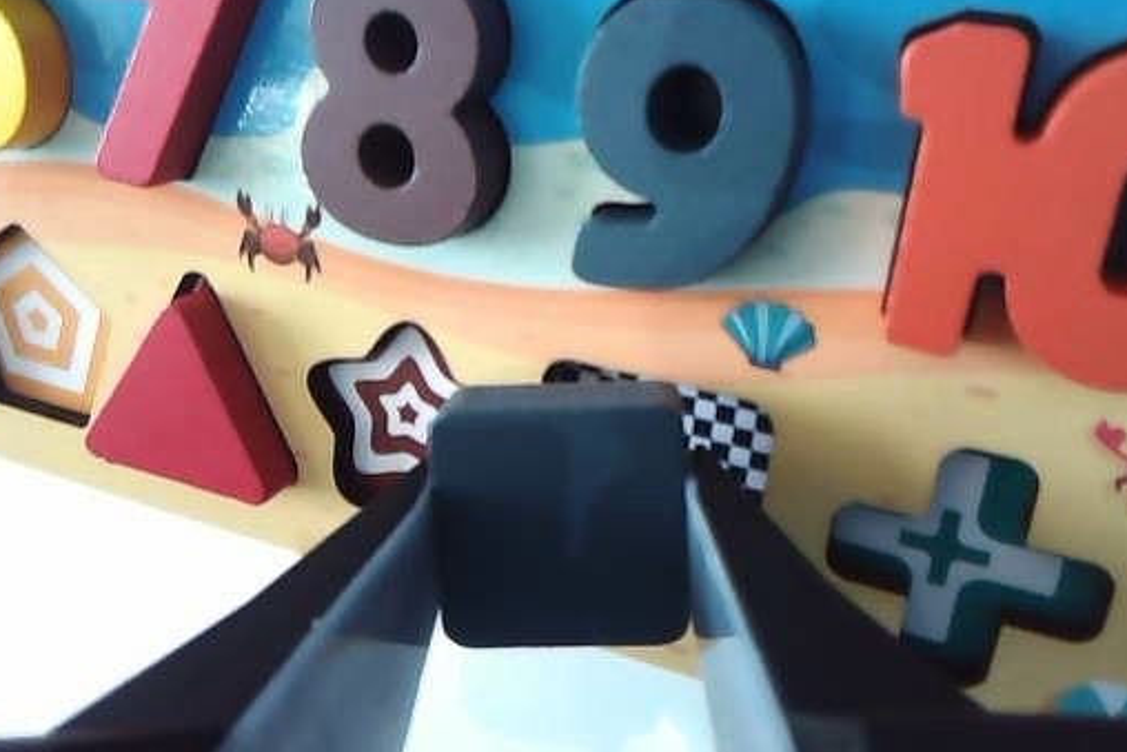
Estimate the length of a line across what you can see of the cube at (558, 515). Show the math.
Real size ≈ 3.4 cm
Endpoints: (556, 380), (561, 646)
Size in the image = √((561 − 556)² + (646 − 380)²) = 266 px
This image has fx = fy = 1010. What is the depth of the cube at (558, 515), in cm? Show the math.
Distance from the camera = focal length × real size / size in the image = 1010 × 3.4 / 266 = 12.9 cm
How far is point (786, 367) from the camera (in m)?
0.133
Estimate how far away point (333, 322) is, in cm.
15.5
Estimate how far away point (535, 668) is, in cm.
16.0
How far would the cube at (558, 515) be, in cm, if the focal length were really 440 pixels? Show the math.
Distance from the camera = focal length × real size / size in the image = 440 × 3.4 / 266 = 5.6 cm
